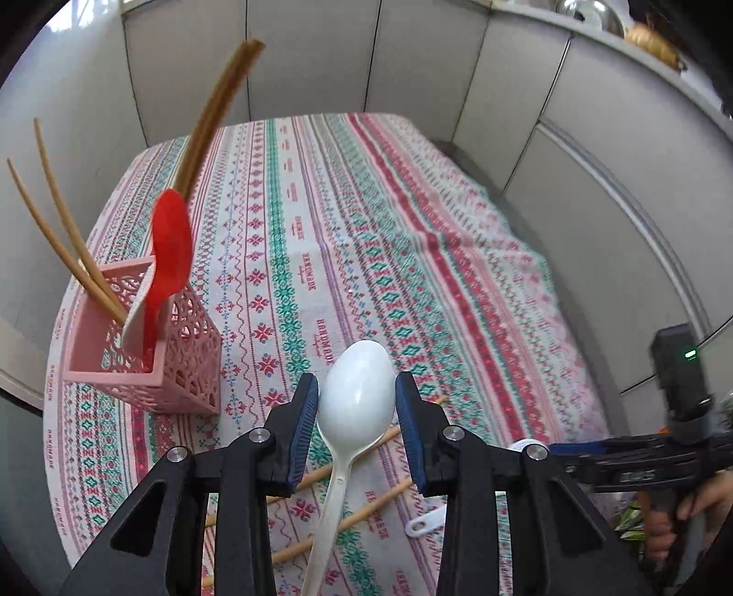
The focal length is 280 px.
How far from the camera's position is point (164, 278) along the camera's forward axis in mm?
86

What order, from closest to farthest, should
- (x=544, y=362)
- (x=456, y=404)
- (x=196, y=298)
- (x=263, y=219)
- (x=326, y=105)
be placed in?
(x=196, y=298), (x=456, y=404), (x=544, y=362), (x=263, y=219), (x=326, y=105)

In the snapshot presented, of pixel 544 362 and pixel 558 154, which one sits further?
pixel 558 154

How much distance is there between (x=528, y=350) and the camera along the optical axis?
0.25 m

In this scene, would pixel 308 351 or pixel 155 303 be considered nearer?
pixel 155 303

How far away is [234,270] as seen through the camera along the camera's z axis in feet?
0.82

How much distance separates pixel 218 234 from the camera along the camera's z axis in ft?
0.93

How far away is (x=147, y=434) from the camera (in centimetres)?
16.4

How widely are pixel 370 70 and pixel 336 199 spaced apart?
761mm

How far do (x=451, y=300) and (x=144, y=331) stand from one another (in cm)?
25.1

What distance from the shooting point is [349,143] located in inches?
16.42

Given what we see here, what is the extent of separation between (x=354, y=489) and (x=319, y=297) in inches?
6.41

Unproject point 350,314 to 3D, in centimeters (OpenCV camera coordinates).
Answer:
(-0.6, 0.4, 24.5)

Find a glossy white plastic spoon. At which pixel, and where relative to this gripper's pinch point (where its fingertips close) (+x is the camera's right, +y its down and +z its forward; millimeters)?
(355,394), offset (-1, 2, -13)

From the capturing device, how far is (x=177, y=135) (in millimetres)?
694

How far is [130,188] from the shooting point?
0.32 metres

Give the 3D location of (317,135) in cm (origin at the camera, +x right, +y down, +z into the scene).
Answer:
(-7.1, -30.7, 42.5)

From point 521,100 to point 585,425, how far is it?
0.91 metres
